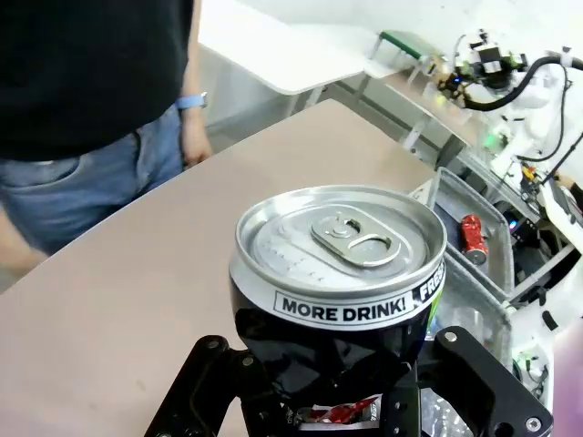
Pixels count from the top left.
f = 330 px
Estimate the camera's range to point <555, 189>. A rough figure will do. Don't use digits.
one thousand seven hundred twenty-three millimetres
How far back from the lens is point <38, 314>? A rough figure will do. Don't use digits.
two hundred eighty-one millimetres
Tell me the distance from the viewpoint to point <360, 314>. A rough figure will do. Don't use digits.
eighty millimetres
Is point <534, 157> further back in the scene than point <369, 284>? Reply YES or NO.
YES
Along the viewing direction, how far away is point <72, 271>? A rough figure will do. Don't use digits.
three hundred thirty-one millimetres
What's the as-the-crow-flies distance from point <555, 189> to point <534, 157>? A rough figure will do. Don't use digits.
six hundred twenty-four millimetres
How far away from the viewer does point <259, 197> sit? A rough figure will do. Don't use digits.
five hundred twenty-five millimetres
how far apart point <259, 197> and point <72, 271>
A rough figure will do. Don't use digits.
three hundred three millimetres
